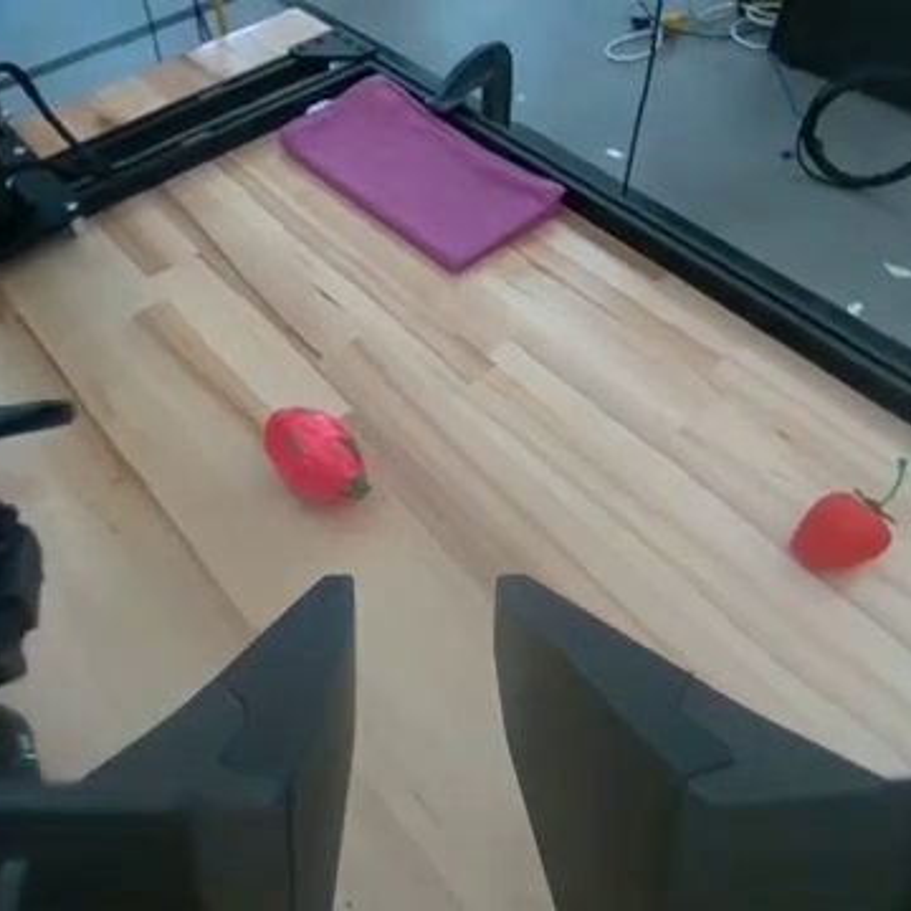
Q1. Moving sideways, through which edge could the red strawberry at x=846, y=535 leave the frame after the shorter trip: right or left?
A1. Right

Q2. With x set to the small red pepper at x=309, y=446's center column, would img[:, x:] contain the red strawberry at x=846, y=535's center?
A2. Yes

